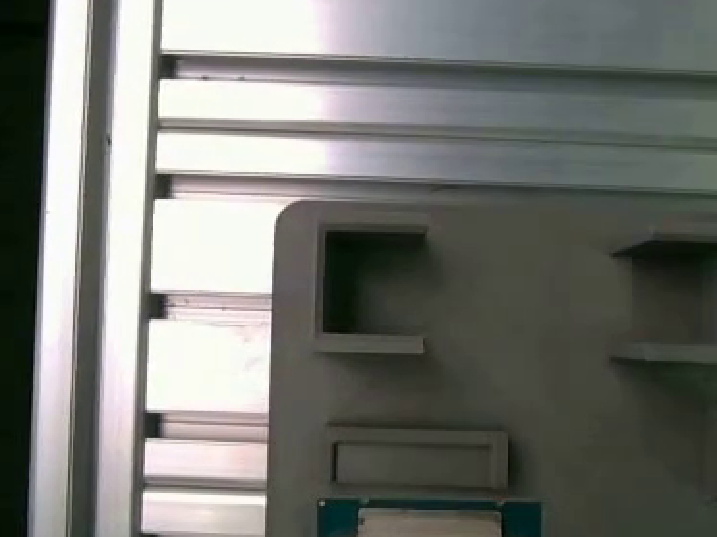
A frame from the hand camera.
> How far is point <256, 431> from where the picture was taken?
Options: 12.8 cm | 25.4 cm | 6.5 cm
25.4 cm
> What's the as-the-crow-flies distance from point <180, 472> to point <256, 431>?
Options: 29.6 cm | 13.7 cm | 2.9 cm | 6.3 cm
2.9 cm
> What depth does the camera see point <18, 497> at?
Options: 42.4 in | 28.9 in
42.4 in
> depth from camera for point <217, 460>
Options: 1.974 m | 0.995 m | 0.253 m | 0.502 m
0.253 m
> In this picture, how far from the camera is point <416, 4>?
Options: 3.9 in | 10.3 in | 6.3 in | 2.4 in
10.3 in
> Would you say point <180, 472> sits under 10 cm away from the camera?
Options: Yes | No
No
